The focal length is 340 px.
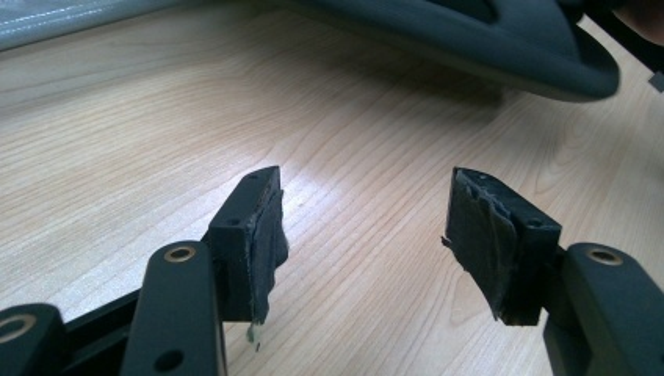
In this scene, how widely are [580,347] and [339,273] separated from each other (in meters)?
0.109

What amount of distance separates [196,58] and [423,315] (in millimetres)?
185

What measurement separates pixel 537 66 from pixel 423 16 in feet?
0.243

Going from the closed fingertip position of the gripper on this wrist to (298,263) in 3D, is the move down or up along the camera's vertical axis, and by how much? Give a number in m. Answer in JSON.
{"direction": "down", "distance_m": 0.033}

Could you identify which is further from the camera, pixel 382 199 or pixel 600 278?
pixel 382 199

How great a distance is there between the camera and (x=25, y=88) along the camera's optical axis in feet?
0.500

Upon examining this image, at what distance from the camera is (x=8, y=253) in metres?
0.123

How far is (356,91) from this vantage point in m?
0.225

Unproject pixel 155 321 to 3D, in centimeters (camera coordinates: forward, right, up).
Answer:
(5.2, -2.7, -2.1)

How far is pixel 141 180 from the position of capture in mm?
151

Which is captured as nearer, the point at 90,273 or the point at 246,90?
the point at 90,273

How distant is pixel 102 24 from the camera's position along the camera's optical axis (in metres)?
0.180

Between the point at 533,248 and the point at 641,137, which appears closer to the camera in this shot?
the point at 533,248

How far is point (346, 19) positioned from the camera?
179 mm

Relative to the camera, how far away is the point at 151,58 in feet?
0.598

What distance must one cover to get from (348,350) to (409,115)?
0.154m

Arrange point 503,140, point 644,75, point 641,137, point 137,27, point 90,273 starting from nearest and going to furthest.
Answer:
point 90,273 → point 137,27 → point 503,140 → point 641,137 → point 644,75

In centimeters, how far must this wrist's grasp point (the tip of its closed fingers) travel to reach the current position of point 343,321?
7.1

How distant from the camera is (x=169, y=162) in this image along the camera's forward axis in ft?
0.522

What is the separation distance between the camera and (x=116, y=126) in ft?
0.520

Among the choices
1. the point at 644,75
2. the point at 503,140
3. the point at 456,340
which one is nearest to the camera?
the point at 456,340

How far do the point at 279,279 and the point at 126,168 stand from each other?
8.5cm

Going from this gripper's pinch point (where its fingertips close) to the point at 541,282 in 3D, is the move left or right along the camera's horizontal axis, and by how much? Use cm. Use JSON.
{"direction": "right", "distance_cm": 3.6}

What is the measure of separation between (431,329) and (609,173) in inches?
9.31

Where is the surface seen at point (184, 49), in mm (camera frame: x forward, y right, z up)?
(193, -85, 79)

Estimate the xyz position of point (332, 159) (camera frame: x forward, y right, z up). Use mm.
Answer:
(193, 0, 16)

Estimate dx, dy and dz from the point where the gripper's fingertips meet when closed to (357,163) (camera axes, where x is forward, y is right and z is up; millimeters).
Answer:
(86, 5, 16)
